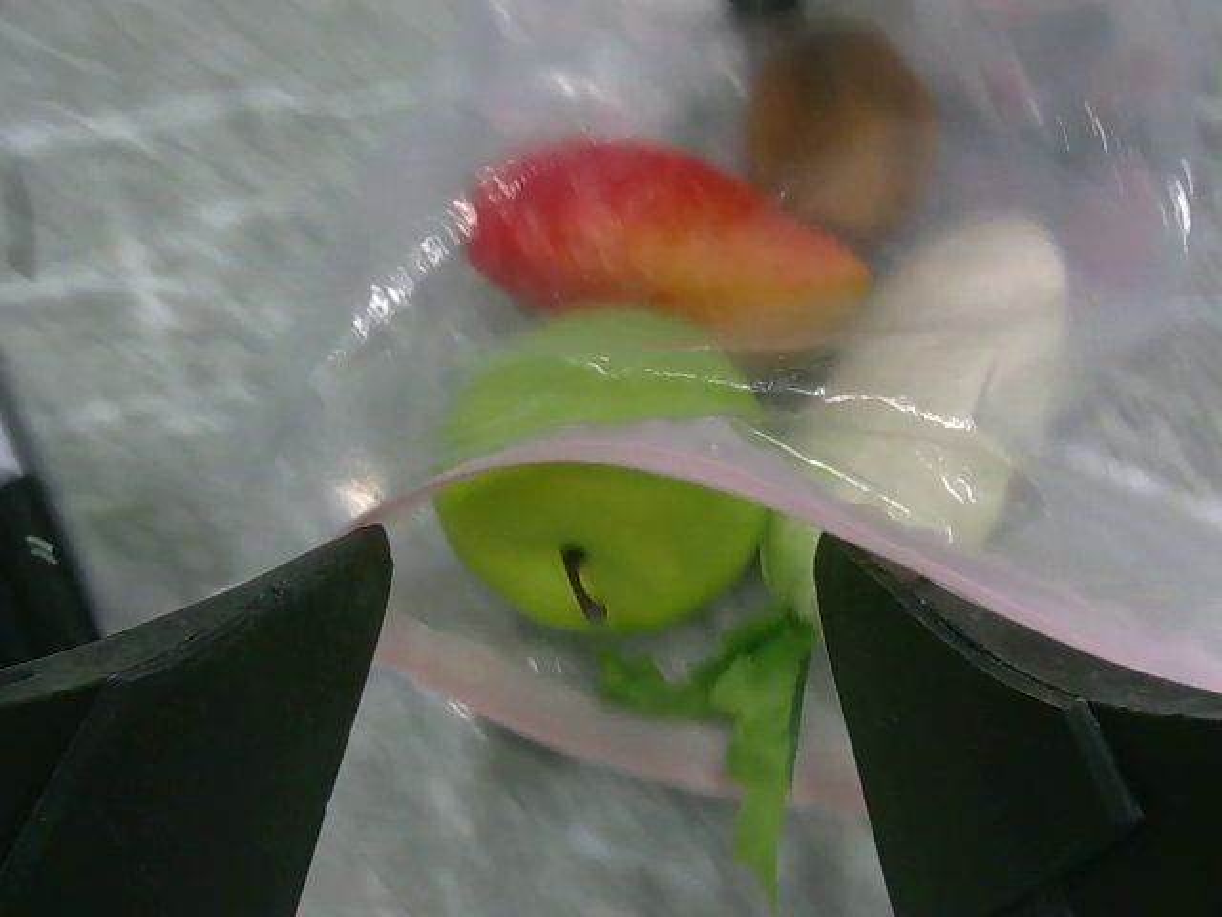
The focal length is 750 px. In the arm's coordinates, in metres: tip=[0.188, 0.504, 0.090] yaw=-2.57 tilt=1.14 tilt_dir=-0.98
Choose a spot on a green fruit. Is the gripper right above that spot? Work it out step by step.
Green fruit: pixel (592, 545)
Going straight down, the gripper lands at: (612, 570)
Offset right in the image: about -0.005 m
Offset up in the image: about 0.005 m
Image right, in the arm's axes = (cos(yaw), sin(yaw)) = (cos(-2.57), sin(-2.57)) = (-0.841, -0.541)
Image up, in the arm's axes = (-sin(yaw), cos(yaw)) = (0.541, -0.841)
Move = offset right * image right + offset up * image up = -0.005 * (-0.841, -0.541) + 0.005 * (0.541, -0.841) = (0.007, -0.001) m
New position = tip + move = (0.188, 0.504) + (0.007, -0.001) = (0.195, 0.503) m
Length of the move = sqrt(0.007^2 + (-0.001)^2) = 0.007 m
Lined up (within 0.02 m)? 0.007 < 0.02, so yes
